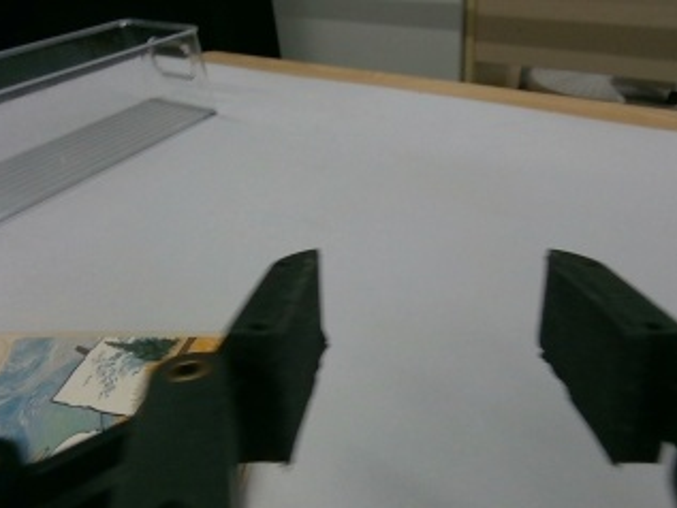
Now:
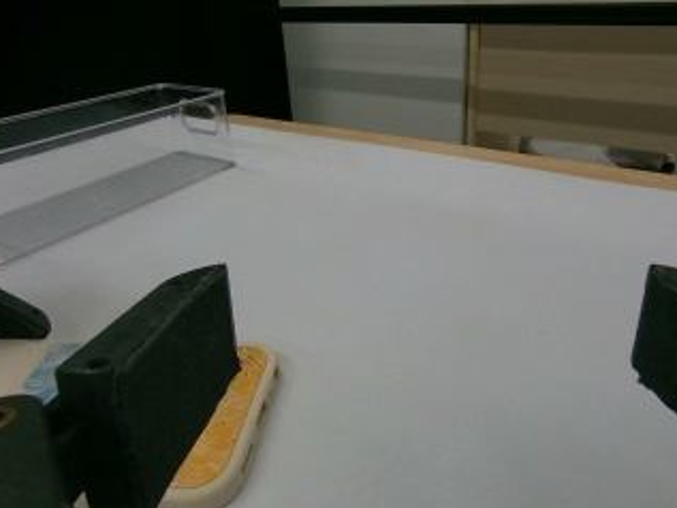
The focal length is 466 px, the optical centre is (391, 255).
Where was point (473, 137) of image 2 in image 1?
[471, 71]
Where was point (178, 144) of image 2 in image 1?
[152, 89]
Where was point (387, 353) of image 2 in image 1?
[391, 331]
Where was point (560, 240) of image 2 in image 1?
[575, 194]
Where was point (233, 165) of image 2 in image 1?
[215, 113]
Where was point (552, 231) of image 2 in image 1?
[566, 184]
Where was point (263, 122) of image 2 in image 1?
[246, 61]
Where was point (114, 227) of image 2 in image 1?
[87, 188]
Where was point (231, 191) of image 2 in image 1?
[214, 143]
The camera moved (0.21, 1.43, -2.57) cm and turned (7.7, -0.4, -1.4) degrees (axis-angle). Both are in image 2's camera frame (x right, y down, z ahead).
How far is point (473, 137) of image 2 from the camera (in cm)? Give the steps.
In image 1: (471, 71)
Lens distortion: small
Without the rotation = (471, 71) rotated by (-7.7, 0.4, 1.4) degrees = (474, 142)
Parallax in y = 142 - 137 = 5 px, too small to triangulate
Depth ≈ 157.1 cm
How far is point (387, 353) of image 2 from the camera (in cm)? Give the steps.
In image 1: (391, 331)
Lens distortion: small
Without the rotation = (391, 331) rotated by (-7.7, 0.4, 1.4) degrees = (392, 397)
Parallax in y = 397 - 353 = 44 px
Pixels from centre = 397 - 255 = 142 px
Depth = (focal length · move down - pixels from centre · move ahead) / parallax = (466 · 1.43 - 142 · (-2.57)) / 44 = (666.38 - (-364.94)) / 44 = 1031.32 / 44 = 23.4 cm
